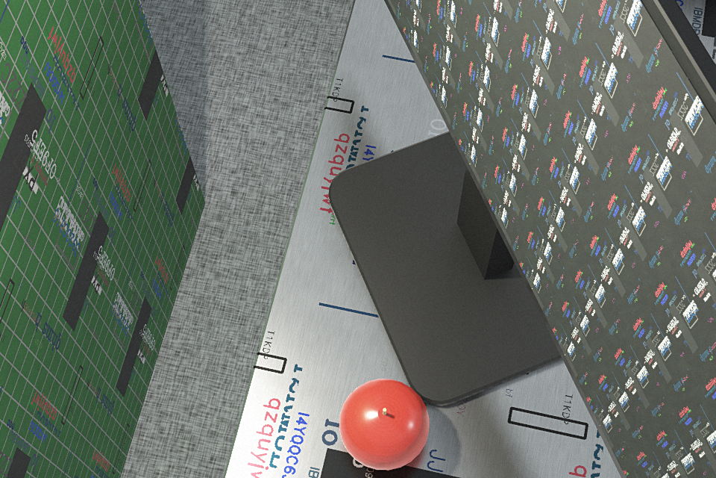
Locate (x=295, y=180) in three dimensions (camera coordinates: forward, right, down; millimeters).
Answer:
(1846, -102, -95)

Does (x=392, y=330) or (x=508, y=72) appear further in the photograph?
(x=392, y=330)

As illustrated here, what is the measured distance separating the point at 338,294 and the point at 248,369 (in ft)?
2.695

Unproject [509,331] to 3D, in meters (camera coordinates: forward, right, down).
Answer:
(0.902, 0.120, 0.073)

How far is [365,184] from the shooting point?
0.956 m

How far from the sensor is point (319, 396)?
89.4 cm

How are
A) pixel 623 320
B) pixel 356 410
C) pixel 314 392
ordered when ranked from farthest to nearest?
pixel 314 392
pixel 356 410
pixel 623 320

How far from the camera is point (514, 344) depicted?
898 mm

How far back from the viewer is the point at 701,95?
0.433 metres

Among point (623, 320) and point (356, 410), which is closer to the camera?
point (623, 320)

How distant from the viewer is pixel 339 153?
3.212 feet

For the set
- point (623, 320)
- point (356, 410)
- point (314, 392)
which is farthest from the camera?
point (314, 392)

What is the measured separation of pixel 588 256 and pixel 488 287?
0.297 metres

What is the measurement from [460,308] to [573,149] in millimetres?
342

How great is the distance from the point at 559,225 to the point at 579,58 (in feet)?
0.467

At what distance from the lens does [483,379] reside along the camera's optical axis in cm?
88.7

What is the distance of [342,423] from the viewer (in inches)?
33.03

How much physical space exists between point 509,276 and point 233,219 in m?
0.957

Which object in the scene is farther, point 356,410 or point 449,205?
point 449,205

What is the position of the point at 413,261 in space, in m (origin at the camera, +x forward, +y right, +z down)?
(0.928, 0.046, 0.018)

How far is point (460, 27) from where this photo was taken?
69.8cm

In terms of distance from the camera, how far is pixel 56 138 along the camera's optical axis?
115.4cm

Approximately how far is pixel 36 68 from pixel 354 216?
0.357 metres
